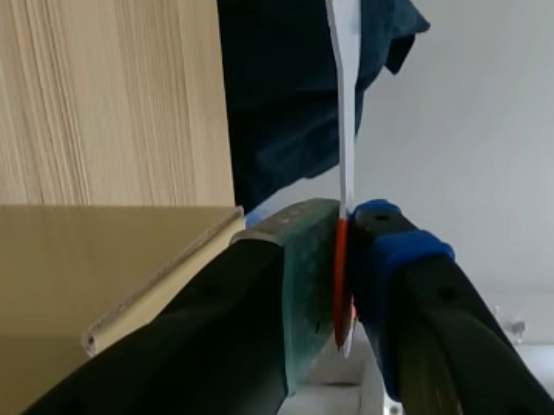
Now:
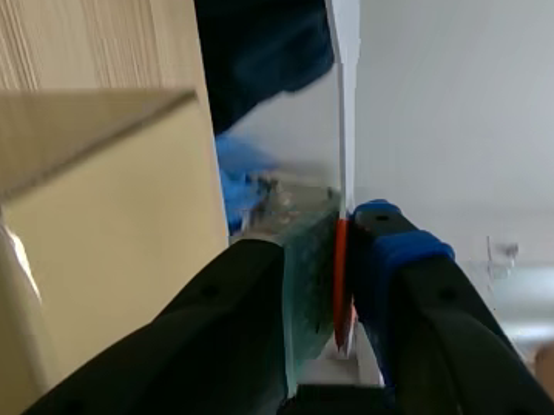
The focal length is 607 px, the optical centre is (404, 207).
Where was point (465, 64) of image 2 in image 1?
[474, 145]
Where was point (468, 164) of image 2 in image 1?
[476, 241]
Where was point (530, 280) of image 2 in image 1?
[537, 357]
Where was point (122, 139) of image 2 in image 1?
[182, 265]
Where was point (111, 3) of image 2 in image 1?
[155, 109]
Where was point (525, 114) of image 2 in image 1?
[532, 194]
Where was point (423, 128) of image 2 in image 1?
[432, 205]
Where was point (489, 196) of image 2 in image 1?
[497, 273]
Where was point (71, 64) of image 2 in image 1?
[117, 166]
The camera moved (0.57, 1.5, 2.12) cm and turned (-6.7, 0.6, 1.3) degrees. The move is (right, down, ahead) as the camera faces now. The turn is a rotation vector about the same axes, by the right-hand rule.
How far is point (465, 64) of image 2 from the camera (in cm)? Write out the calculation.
Match in image 1: (474, 145)
Lens distortion: small
With the camera's turn undone = (474, 145) rotated by (6.7, -0.6, -1.3) degrees = (467, 71)
Shift in y = 71 - 64 = 7 px, too small to triangulate
Depth by eye ≈ 152.5 cm
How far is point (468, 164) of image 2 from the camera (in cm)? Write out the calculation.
Match in image 1: (476, 241)
Lens distortion: small
With the camera's turn undone = (476, 241) rotated by (6.7, -0.6, -1.3) degrees = (470, 168)
Shift in y = 168 - 164 = 4 px, too small to triangulate
Depth by eye ≈ 208.2 cm
